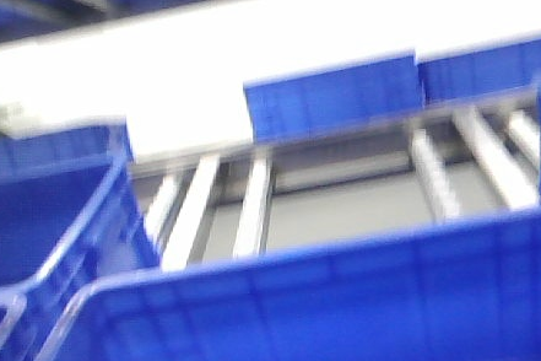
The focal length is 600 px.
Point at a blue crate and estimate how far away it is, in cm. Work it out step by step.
Position in the image: (331, 101)
Endpoints: (250, 115), (419, 84)
Size in the image = sqrt((419 - 250)^2 + (115 - 84)^2) = 172 px
True size ≈ 43.0 cm
Distance = focal length * true size / size in the image = 600 * 43.0 / 172 = 150.0 cm
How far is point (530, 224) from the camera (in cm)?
47.9
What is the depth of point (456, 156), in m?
1.124
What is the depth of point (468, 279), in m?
0.505
